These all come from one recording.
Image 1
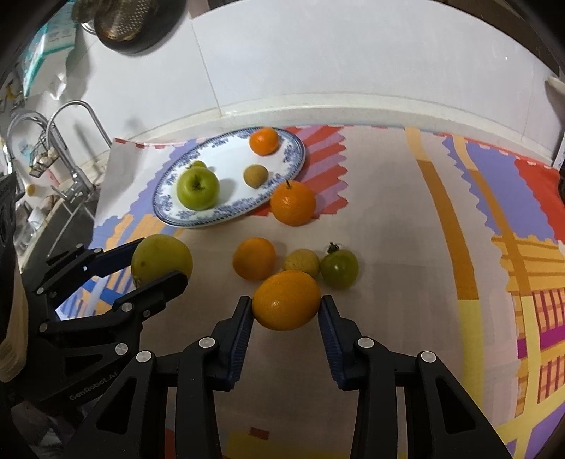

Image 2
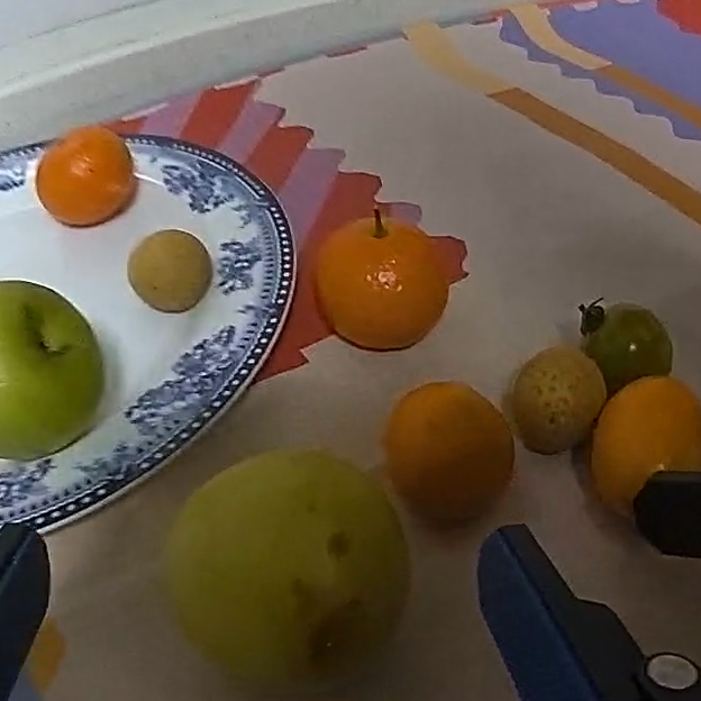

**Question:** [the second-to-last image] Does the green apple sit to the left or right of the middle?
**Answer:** left

